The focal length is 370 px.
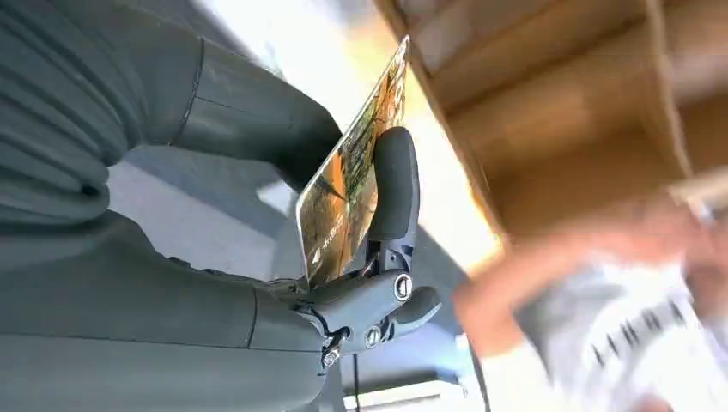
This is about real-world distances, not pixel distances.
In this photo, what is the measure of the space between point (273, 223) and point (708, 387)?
63.60 inches

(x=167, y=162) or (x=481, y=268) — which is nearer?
(x=481, y=268)

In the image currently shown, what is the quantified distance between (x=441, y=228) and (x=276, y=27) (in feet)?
1.069

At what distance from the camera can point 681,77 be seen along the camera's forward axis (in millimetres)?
209

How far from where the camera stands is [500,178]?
9.98 inches

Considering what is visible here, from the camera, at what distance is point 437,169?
0.379 m

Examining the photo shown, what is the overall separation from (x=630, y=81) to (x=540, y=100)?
48mm

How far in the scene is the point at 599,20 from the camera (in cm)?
17.4

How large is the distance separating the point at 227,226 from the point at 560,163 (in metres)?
1.789

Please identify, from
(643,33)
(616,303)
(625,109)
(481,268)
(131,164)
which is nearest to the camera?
(643,33)

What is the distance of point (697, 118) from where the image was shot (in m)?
0.205

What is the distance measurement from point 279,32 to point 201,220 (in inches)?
67.76

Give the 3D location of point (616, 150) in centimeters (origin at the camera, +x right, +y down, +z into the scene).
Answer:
(15.1, -3.5, 22.1)

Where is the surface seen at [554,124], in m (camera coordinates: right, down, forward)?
(0.119, -0.053, 0.231)

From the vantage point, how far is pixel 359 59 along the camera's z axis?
0.830 feet

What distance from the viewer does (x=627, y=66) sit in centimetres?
18.5

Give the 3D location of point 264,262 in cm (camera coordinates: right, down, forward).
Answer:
(-58.5, 31.4, 217.5)

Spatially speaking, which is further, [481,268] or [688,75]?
[481,268]

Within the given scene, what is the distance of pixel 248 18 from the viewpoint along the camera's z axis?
0.682 feet

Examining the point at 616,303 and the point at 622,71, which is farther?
the point at 616,303

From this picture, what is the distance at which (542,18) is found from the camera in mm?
173

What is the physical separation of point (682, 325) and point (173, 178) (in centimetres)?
164.1

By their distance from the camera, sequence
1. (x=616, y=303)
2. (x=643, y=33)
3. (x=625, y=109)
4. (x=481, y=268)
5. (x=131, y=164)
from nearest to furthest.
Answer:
1. (x=643, y=33)
2. (x=625, y=109)
3. (x=481, y=268)
4. (x=616, y=303)
5. (x=131, y=164)
